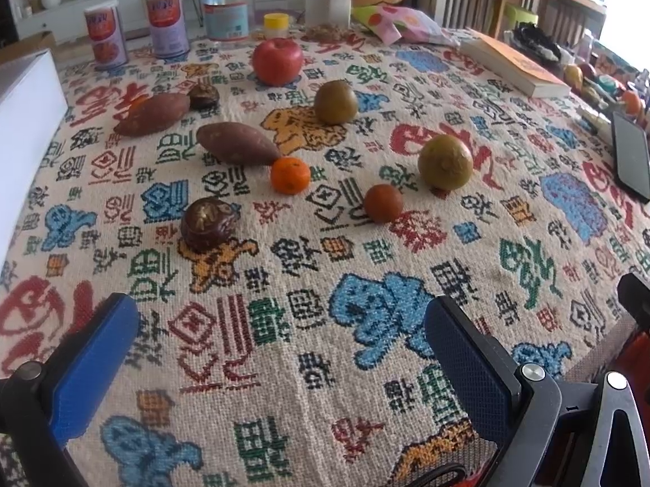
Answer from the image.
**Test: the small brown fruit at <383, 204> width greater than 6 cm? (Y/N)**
N

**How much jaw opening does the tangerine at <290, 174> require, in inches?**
I'd estimate 1.4 in.

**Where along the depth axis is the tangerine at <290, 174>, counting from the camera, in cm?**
Maybe 28.2 cm.

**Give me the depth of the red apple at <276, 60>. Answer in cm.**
About 41.3 cm.

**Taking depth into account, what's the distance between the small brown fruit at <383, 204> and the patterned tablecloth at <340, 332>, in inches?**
4.1 in

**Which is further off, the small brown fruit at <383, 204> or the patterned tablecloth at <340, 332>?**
The small brown fruit is the farther one.

